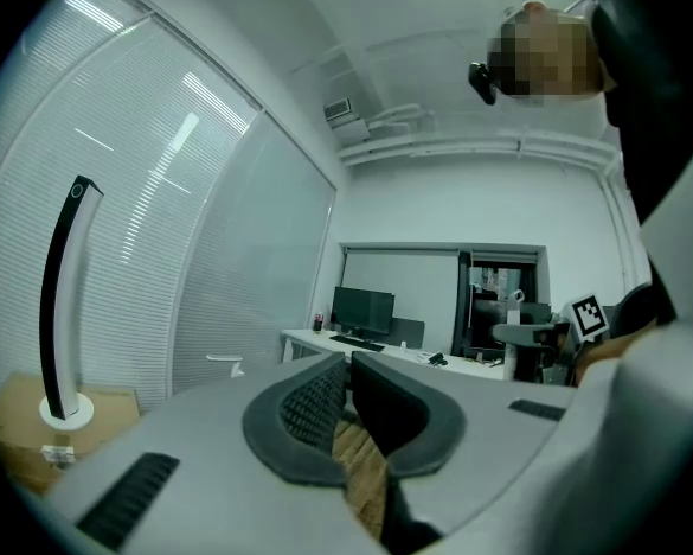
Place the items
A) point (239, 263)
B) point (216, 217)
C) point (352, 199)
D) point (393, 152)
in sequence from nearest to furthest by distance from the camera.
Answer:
point (216, 217), point (239, 263), point (393, 152), point (352, 199)

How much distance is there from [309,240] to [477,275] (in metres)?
1.682

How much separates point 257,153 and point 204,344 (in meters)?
1.310

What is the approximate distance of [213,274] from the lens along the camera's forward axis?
91.4 centimetres

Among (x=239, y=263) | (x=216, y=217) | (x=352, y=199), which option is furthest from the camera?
(x=352, y=199)

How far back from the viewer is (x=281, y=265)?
137.2cm

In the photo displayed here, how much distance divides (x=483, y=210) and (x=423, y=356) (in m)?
1.435

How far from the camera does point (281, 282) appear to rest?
1.389 metres

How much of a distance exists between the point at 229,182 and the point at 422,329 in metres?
1.754

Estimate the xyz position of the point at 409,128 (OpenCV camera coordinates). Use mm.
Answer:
(639, -1506, 1425)

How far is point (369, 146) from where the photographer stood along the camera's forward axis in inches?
64.98

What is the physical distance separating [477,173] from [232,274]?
2.411 m

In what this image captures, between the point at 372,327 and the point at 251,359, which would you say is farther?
the point at 372,327

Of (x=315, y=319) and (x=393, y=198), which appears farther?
(x=393, y=198)

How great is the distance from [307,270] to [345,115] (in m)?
1.731

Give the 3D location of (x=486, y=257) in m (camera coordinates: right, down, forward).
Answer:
(1.358, -0.180, 1.468)

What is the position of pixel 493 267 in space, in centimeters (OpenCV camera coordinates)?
(145.5, -8.8, 147.4)

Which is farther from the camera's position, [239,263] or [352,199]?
[352,199]

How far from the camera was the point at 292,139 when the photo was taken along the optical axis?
4.116 feet

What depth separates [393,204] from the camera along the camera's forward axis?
1.833m

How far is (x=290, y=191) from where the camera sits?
136.0 centimetres

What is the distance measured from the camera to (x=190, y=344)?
2.605 ft

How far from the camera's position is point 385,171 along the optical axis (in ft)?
6.530
